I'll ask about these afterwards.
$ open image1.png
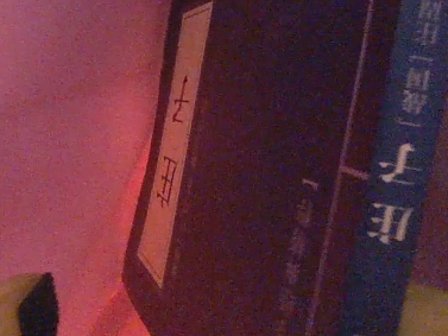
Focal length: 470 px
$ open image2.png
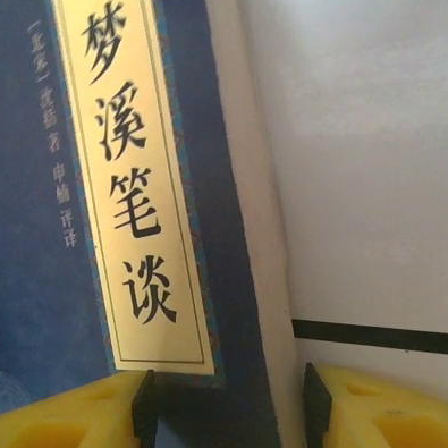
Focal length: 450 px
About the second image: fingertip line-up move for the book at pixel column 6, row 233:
Left: 62 mm; up: 15 mm.
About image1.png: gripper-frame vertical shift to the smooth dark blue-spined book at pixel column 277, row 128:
Up: 32 mm.
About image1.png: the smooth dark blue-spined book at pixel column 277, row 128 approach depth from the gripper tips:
10 mm.
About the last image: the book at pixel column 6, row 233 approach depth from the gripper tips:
42 mm.
